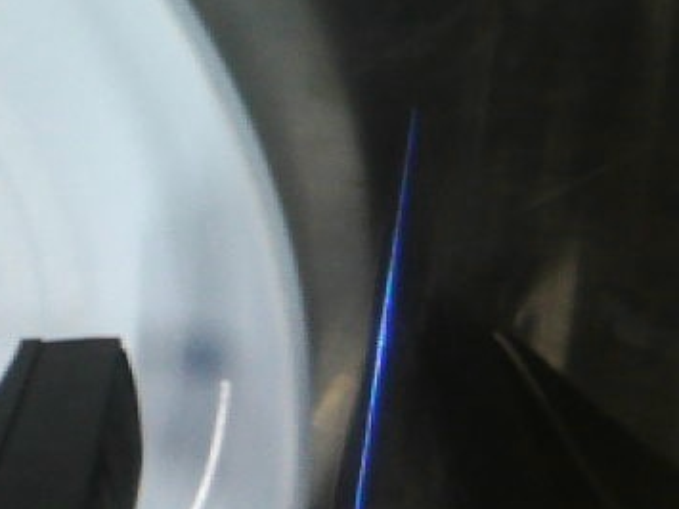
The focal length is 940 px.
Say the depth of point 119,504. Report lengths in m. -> 0.092 m
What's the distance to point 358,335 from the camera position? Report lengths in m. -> 0.139 m
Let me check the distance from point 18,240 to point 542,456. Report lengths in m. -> 0.084 m
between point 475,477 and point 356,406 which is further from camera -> point 356,406
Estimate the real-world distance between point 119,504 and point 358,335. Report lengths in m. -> 0.054 m
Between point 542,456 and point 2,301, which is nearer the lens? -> point 542,456
